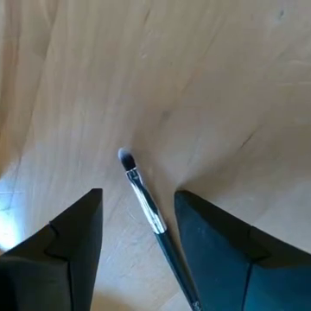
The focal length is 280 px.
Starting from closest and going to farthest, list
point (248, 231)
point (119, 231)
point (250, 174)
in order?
point (248, 231)
point (250, 174)
point (119, 231)

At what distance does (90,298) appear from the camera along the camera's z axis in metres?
0.083

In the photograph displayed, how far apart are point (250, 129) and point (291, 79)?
1.7 centimetres

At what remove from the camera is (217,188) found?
0.341 feet

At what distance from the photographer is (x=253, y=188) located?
0.101m

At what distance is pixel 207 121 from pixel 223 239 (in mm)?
37

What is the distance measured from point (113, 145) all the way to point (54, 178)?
0.114 ft

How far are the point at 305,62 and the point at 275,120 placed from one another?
17 millimetres

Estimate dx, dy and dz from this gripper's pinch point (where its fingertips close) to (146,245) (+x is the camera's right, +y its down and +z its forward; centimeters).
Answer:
(0.0, 2.2, 1.6)

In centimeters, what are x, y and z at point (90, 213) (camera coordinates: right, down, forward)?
(-1.9, 1.7, 7.9)

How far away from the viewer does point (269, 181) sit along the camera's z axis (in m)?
0.098

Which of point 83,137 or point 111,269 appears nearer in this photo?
point 83,137

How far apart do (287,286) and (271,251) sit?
0.045 ft

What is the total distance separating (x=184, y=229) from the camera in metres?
0.100

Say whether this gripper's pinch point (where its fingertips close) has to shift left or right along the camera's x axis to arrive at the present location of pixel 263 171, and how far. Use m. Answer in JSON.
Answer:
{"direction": "right", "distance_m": 0.039}

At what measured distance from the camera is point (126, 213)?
11.9cm

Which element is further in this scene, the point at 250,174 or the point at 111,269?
the point at 111,269

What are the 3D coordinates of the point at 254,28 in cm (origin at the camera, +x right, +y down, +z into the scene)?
(2.5, -3.3, 7.7)

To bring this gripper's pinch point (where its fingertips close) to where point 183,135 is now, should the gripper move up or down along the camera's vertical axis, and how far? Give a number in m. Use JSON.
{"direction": "up", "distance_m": 0.024}

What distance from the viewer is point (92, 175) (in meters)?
0.112

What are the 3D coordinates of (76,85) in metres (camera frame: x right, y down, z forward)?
(-0.027, -0.024, 0.094)

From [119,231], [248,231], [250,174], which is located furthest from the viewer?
[119,231]

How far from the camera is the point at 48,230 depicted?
67 millimetres

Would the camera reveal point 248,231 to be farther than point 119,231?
No

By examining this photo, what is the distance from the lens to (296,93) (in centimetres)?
8.3

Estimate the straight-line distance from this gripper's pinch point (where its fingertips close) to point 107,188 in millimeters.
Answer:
16
